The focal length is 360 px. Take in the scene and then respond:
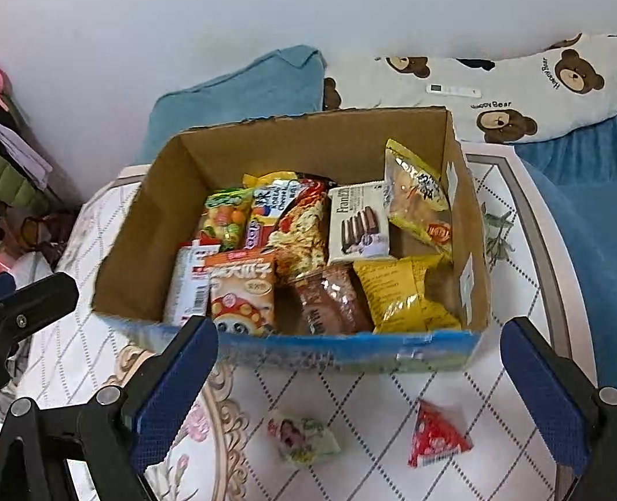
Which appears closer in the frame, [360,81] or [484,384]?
[484,384]

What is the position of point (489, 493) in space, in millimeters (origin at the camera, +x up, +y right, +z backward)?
(-213, 141, -224)

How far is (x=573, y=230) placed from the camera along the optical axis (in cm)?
33.0

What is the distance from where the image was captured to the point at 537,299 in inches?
11.32

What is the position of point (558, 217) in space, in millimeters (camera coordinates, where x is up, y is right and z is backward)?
(34, 291, -347)

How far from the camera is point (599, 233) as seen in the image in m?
0.611

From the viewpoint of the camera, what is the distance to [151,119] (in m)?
1.194

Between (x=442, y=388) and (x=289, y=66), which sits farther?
(x=289, y=66)

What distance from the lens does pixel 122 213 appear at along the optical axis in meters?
0.491

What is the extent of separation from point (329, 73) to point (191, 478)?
1062 mm

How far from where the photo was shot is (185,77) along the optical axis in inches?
44.72

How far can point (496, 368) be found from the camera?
272 mm

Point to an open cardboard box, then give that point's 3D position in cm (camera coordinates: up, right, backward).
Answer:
(141, 225), at (2.3, -18.3, -36.0)

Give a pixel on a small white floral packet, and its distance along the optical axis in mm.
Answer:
(303, 439), 289 mm

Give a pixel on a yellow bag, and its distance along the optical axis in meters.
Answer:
(407,295), 0.287 meters

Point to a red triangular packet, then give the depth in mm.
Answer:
(436, 436), 252 mm

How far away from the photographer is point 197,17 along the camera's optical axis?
94.3 cm

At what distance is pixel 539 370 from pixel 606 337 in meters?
0.295

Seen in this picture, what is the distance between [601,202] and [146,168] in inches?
38.20

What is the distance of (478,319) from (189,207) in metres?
0.356

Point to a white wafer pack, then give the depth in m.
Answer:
(361, 219), 0.361 m
